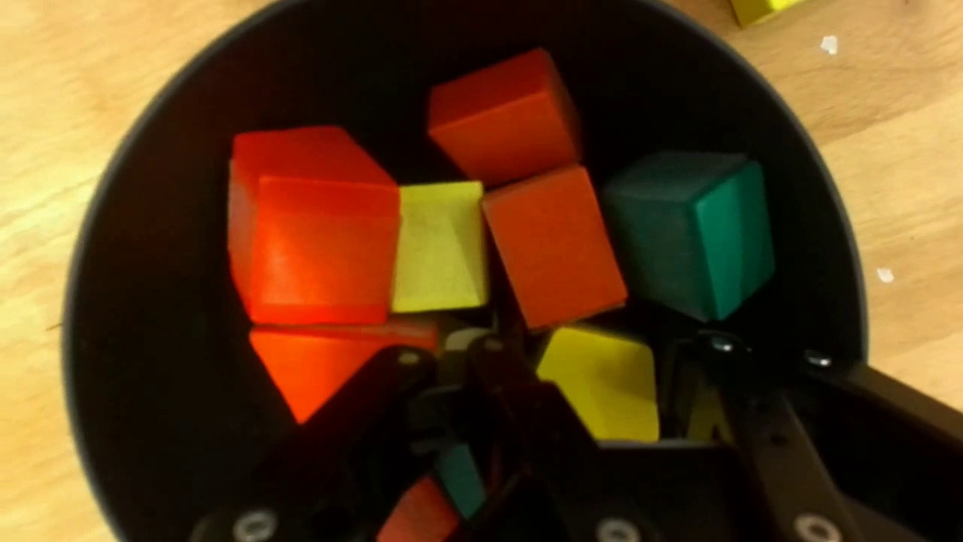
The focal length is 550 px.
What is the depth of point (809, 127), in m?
0.178
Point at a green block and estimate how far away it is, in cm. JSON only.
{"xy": [683, 202], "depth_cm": 12.2}
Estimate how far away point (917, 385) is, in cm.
19.1
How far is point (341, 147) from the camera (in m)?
0.144
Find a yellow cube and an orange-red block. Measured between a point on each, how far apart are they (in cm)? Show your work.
Yellow cube: pixel (442, 262), depth ≈ 14.4 cm
Orange-red block: pixel (502, 117), depth ≈ 13.3 cm
Offset across the image ≈ 3.8 cm
Depth offset = 14.4 − 13.3 = 1.1 cm
Straight-line distance = √(offset across the image² + depth offset²) = √(3.8² + 1.1²) = 4.0 cm
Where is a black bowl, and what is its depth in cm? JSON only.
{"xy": [326, 62], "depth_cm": 12.7}
